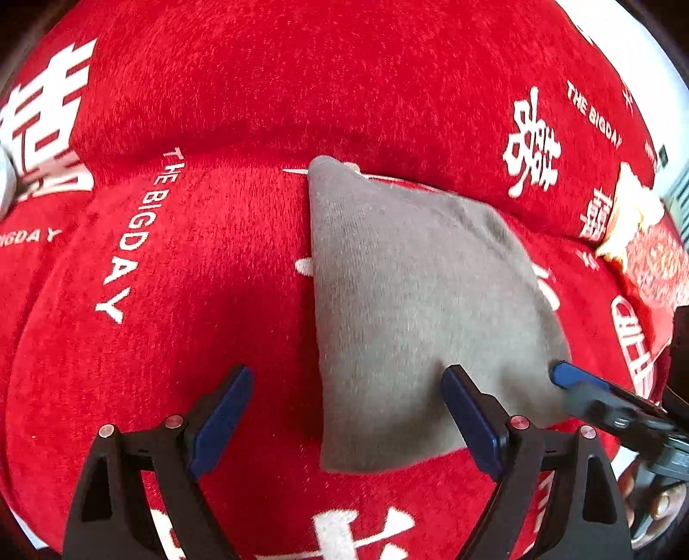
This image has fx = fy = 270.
From the camera's point of view, how much farther is the red sofa cover at pixel (194, 280) than the folded grey knit garment at pixel (414, 310) in millimeters? Format: JSON
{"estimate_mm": 35}
Checking: how far is the folded grey knit garment at pixel (414, 310) from the red sofa cover at pixel (194, 280) in millimeters? Format: JSON
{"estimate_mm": 155}
At what distance from the camera does the sofa backrest at pixel (345, 86) appear in millimeters? Format: JSON
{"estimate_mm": 229}
From where the camera stands, is point (269, 140) or point (360, 505) closer? Format: JSON
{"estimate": "point (360, 505)"}
Which object, point (263, 241) or point (176, 484), has more distance to the camera? Format: JSON
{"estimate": "point (263, 241)"}
Is point (554, 435) further away from the camera than point (326, 496)? Format: JSON
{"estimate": false}
How far is point (439, 318) from me, looking through this camera in millimeters? Format: JSON
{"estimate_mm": 141}
